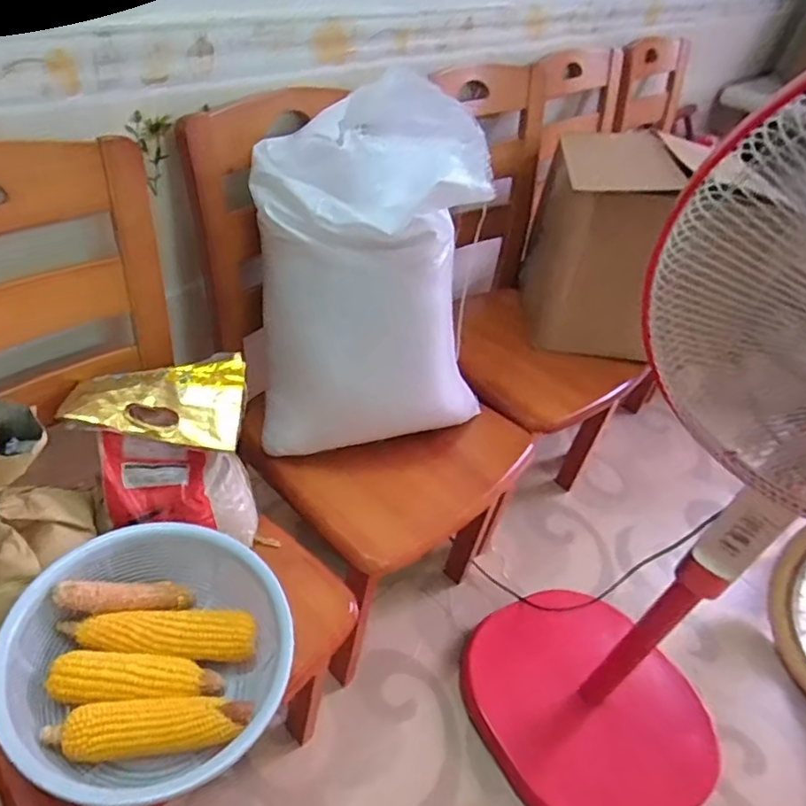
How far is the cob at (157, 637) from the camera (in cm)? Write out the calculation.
Opposite edges: (58, 625), (257, 639)
True size ≈ 22.0 cm
Size in the image = √((257 − 58)² + (639 − 625)²) = 199 px
Focal length ≈ 600 px
Depth = focal length × true size ÷ size in the image = 600 × 22.0 ÷ 199 = 66.3 cm
